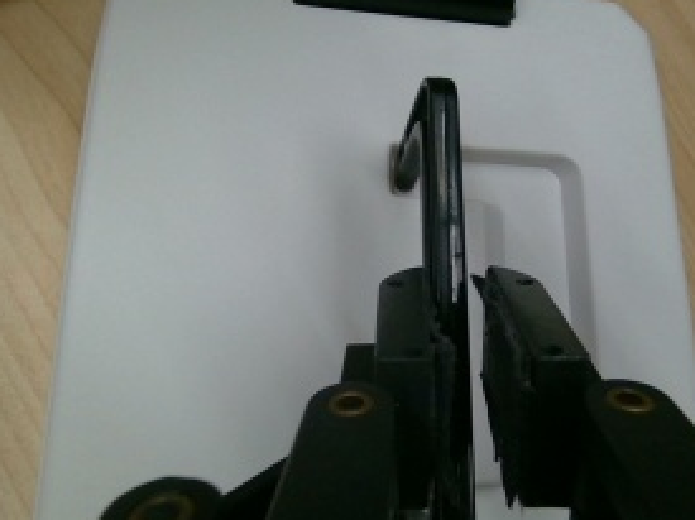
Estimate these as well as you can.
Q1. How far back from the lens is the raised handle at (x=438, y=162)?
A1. Approximately 3.8 in.

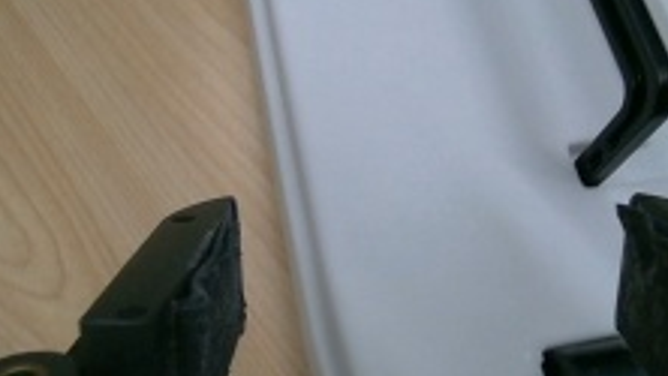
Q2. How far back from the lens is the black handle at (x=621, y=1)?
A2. Approximately 6.7 in.

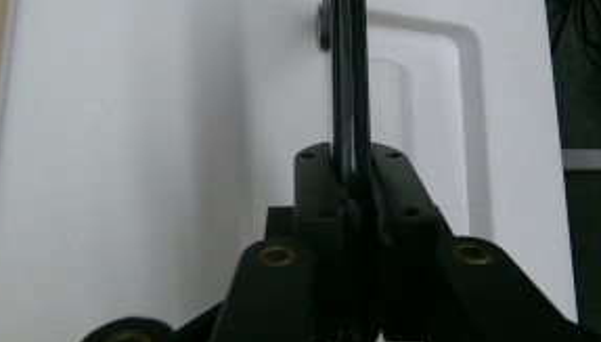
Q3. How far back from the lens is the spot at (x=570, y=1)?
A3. Approximately 60.4 in.

